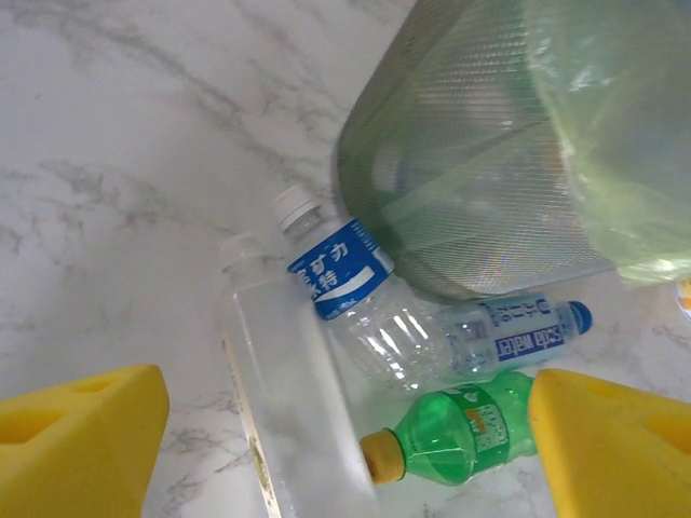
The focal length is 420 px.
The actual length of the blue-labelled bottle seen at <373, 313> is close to 16.8 centimeters.
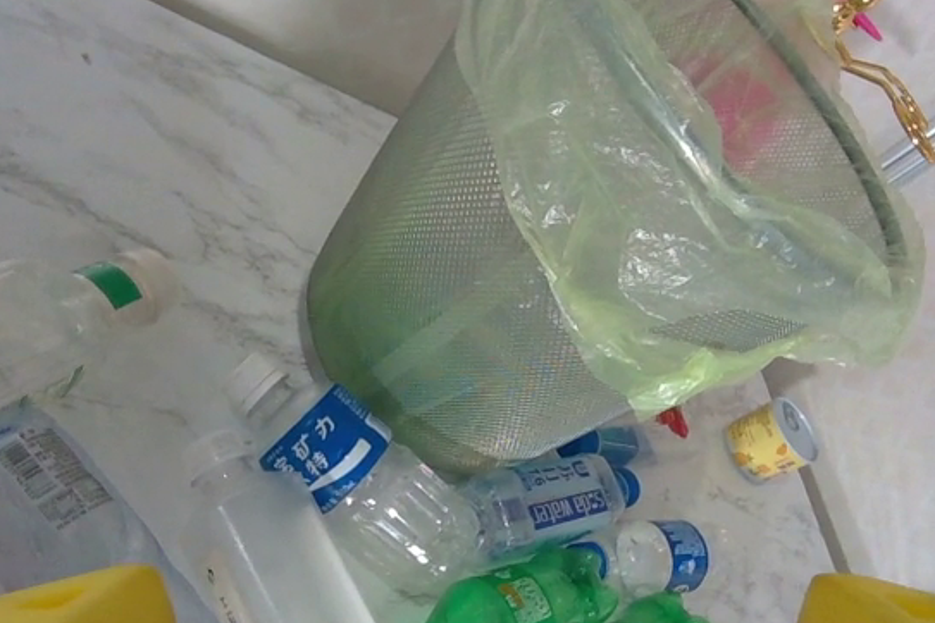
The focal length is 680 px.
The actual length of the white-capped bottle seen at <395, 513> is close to 16.7 centimeters.
